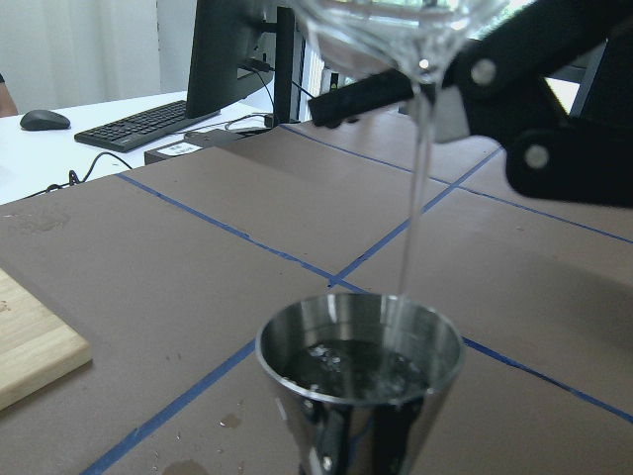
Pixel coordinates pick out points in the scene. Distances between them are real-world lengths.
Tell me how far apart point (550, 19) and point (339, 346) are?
97mm

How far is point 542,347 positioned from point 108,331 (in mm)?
410

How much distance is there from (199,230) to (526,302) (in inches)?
15.70

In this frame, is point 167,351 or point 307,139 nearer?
point 167,351

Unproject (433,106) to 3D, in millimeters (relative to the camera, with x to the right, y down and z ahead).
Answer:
(26, -29, 101)

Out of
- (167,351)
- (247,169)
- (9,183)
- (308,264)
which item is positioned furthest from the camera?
(9,183)

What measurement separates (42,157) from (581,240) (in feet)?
3.38

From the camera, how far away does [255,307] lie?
18.05 inches

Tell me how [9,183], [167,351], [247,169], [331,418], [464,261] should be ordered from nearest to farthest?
[331,418]
[167,351]
[464,261]
[247,169]
[9,183]

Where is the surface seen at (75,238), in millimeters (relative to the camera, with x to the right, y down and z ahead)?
(-278, -1, 529)

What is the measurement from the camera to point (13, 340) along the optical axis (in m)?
0.36

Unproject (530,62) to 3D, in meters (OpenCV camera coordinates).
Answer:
(0.039, -0.032, 0.083)

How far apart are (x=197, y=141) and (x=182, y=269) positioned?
54.6 centimetres

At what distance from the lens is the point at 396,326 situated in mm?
137

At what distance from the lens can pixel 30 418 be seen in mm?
323

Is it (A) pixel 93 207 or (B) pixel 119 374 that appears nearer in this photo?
(B) pixel 119 374

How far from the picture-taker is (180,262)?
513 mm

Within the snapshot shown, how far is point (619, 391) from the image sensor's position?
1.351 feet

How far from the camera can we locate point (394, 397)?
12.6 centimetres

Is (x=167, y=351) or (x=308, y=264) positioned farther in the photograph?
(x=308, y=264)

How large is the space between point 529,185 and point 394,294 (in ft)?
1.39

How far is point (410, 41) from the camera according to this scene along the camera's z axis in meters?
0.09

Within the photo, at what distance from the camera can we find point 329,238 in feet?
1.96
